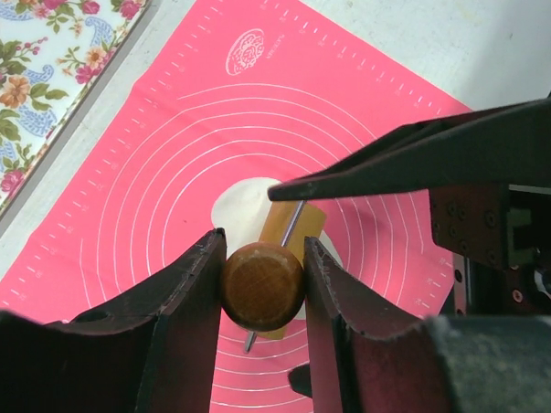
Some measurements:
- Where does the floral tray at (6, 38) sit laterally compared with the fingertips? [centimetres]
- left by 21 cm
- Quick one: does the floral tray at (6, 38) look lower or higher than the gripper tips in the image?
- higher
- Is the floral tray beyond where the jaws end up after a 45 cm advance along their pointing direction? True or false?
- false
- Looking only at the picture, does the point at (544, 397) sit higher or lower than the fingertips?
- lower
